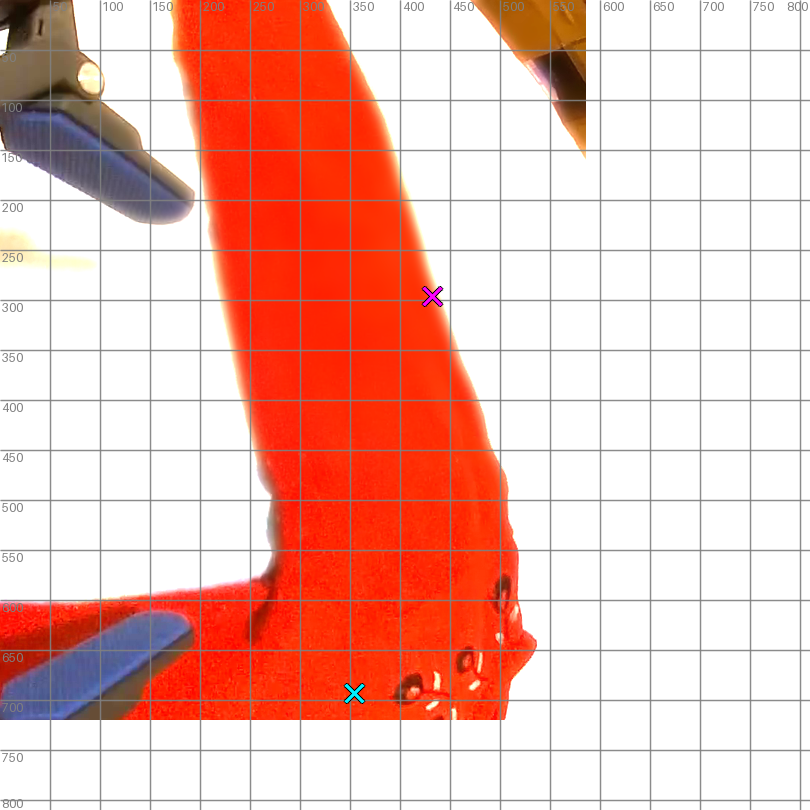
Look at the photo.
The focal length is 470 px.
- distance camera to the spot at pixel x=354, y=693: 16.3 cm.
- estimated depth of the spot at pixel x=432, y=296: 24.1 cm.
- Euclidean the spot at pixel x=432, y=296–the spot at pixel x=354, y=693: 20.3 cm.
